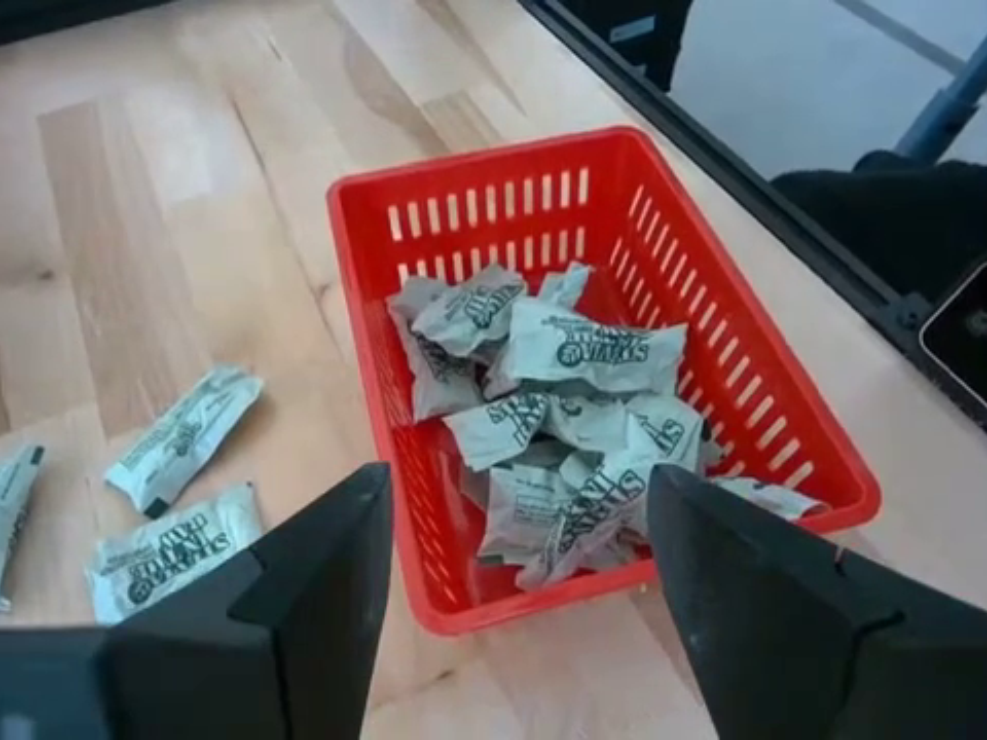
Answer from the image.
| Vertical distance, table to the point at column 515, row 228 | 2.8 centimeters |
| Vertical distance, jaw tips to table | 10.1 centimeters |
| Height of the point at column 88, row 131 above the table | 0.0 centimeters |
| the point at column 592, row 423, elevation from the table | 3.0 centimeters |
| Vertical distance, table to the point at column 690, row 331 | 3.2 centimeters |
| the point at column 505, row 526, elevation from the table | 2.8 centimeters |
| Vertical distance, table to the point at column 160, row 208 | 0.0 centimeters |
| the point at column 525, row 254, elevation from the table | 1.6 centimeters |
